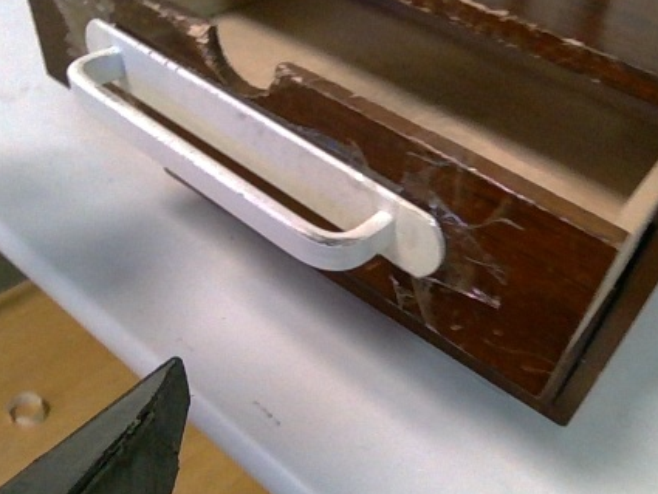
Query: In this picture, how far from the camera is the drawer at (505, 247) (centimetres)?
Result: about 20 centimetres
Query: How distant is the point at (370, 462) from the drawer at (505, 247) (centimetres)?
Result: about 18 centimetres
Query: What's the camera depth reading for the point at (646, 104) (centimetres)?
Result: about 23 centimetres
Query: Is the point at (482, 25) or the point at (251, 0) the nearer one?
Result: the point at (482, 25)
